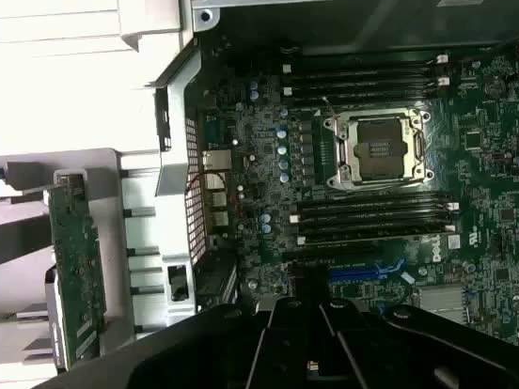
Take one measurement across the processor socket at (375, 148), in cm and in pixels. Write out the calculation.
Physical size ≈ 8.4 cm
Edges: (336, 151), (424, 146)
Size in the image = √((424 − 336)² + (151 − 146)²) = 88 px
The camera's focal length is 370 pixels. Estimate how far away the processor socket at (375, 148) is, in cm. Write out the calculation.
Depth = focal length × physical size / size in the image = 370 × 8.4 / 88 = 35.3 cm
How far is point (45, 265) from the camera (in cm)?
36.2
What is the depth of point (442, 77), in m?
0.336
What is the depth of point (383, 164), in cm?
34.8
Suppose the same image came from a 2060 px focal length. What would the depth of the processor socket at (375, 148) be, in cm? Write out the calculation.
Depth = focal length × physical size / size in the image = 2060 × 8.4 / 88 = 196.6 cm
